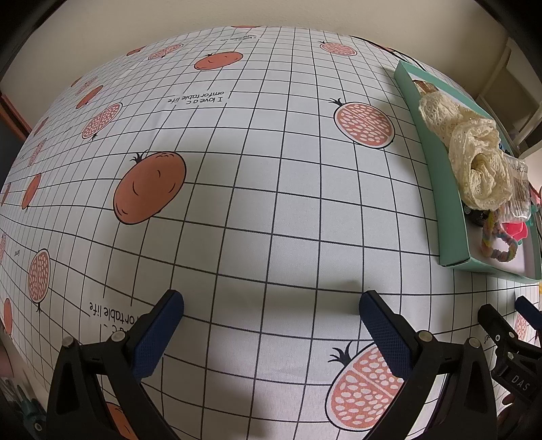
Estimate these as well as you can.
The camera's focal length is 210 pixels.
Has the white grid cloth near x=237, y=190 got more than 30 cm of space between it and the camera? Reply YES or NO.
NO
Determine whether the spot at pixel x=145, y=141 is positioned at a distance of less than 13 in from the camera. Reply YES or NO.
YES
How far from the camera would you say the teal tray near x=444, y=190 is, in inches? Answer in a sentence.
Relative to the camera, the teal tray near x=444, y=190 sits at a depth of 4.7 in.
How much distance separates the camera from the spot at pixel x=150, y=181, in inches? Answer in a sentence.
The spot at pixel x=150, y=181 is at a depth of 5.5 in.
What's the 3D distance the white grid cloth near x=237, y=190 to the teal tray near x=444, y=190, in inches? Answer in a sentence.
In the real scene, the white grid cloth near x=237, y=190 and the teal tray near x=444, y=190 are separated by 6.3 in, point to point.
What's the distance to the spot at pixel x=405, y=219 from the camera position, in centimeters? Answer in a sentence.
From where the picture was taken, the spot at pixel x=405, y=219 is about 12.9 cm away.
